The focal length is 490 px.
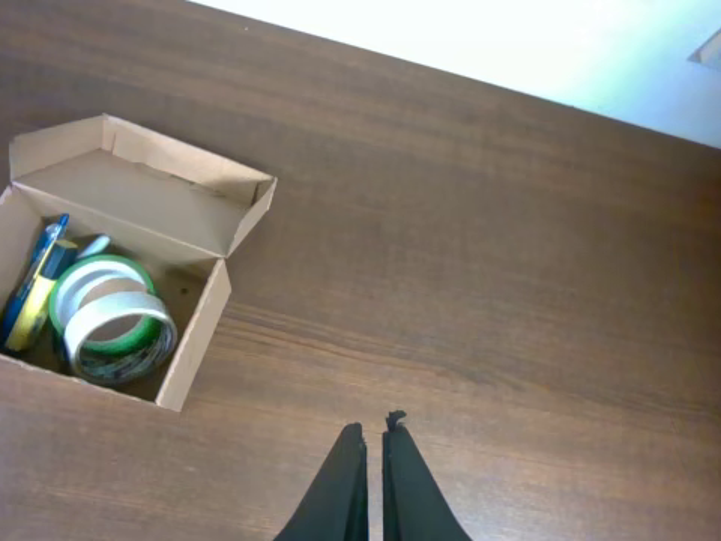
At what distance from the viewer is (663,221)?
67.0cm

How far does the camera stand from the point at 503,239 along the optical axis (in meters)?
0.612

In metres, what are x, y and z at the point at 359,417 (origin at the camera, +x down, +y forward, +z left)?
(0.153, 0.511, 0.000)

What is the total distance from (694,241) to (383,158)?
18.01 inches

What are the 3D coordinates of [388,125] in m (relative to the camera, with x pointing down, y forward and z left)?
(-0.190, 0.638, -0.037)

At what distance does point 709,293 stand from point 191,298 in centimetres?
66.6

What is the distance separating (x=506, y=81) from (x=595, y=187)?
0.639 feet

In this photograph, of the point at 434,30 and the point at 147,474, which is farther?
the point at 434,30

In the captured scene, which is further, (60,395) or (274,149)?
(274,149)

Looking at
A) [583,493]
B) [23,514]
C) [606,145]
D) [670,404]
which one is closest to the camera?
[23,514]

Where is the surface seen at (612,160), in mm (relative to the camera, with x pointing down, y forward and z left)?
(-160, 689, -364)

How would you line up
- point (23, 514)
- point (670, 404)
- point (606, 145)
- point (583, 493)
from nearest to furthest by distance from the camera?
point (23, 514) < point (583, 493) < point (670, 404) < point (606, 145)

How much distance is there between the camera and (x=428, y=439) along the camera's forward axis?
1.691 feet

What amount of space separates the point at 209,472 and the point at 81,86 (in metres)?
0.460

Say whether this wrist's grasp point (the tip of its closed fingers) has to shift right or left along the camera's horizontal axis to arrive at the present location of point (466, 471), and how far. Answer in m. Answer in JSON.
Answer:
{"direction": "right", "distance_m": 0.109}

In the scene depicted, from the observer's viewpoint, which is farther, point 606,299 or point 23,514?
point 606,299

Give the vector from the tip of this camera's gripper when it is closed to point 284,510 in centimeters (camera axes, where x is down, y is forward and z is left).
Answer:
(19.6, 37.6, 7.6)

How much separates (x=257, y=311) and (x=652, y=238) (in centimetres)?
53.7

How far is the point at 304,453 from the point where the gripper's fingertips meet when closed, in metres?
0.426

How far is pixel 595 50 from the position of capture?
609mm

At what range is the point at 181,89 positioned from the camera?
60.0 cm

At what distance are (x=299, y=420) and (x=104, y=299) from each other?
0.216 m

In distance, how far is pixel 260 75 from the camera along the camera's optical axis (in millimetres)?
628

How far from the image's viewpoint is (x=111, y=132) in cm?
53.7

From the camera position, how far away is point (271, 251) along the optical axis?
1.815ft

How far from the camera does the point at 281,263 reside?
0.551 metres

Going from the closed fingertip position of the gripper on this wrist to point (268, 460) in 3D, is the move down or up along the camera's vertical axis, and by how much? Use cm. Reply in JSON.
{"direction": "down", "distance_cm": 15.2}
